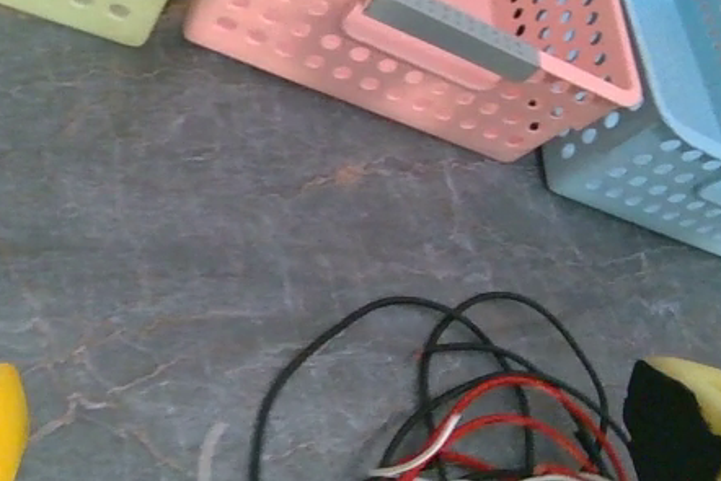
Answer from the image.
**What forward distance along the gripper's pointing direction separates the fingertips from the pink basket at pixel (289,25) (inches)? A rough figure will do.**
The approach depth from the fingertips to the pink basket at pixel (289,25) is about 8 in.

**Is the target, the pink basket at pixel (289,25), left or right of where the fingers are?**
Relative to the gripper, the pink basket at pixel (289,25) is on the left.

